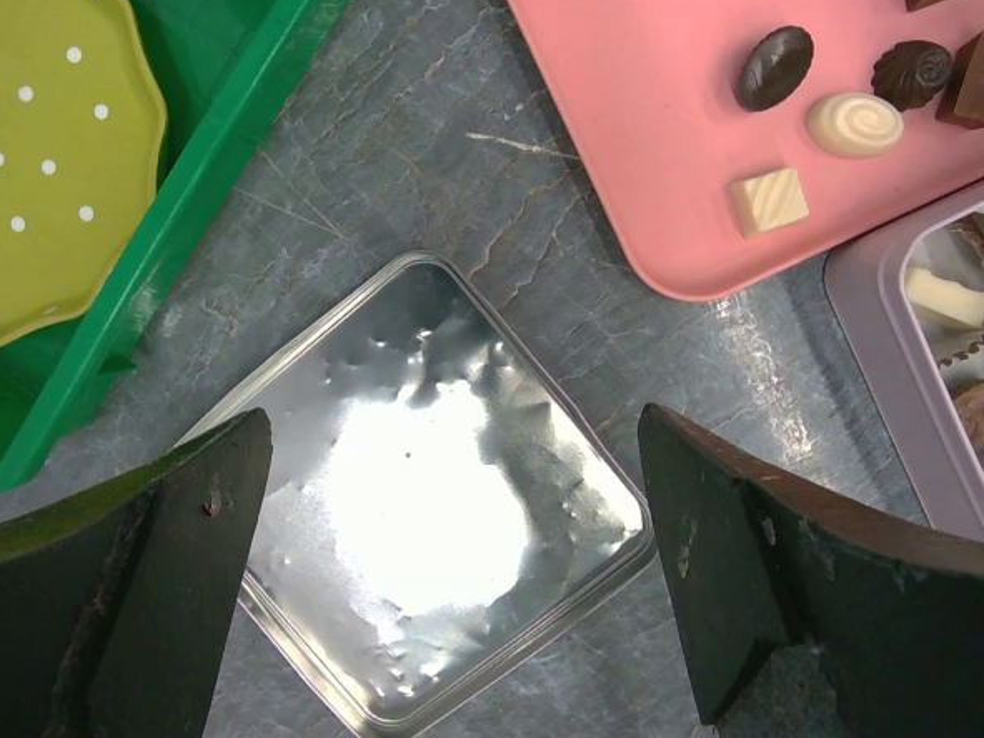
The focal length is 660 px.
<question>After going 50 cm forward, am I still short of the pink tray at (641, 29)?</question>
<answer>No.</answer>
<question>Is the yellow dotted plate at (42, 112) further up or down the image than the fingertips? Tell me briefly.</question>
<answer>The yellow dotted plate at (42, 112) is further up in the image.</answer>
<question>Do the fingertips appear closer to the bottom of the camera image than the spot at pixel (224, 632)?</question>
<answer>No.</answer>
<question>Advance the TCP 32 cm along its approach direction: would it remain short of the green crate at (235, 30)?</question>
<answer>No.</answer>
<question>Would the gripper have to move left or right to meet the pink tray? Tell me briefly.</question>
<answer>Right, no doubt.</answer>
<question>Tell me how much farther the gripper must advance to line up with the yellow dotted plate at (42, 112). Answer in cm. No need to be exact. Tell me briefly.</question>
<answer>The yellow dotted plate: 20 cm.</answer>
